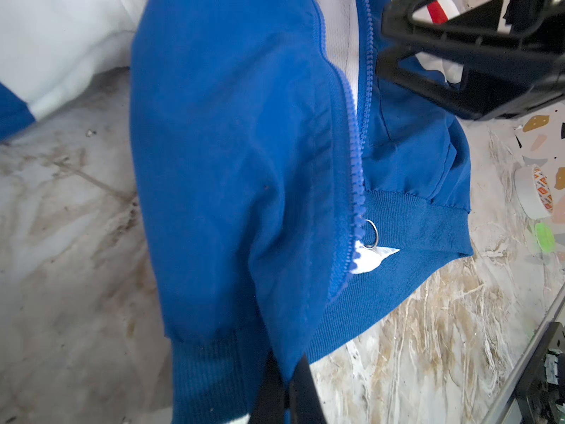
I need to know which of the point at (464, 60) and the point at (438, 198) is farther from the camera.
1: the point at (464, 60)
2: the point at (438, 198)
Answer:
2
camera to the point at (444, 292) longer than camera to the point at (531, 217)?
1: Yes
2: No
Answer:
2
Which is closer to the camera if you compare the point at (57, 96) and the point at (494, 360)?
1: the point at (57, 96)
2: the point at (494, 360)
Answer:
1
